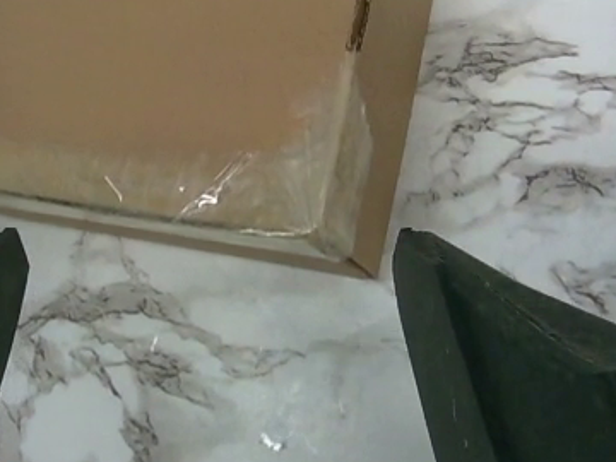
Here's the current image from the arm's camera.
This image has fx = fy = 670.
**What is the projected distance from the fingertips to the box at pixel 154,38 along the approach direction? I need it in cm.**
~12 centimetres.

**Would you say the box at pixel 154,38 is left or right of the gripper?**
Left.

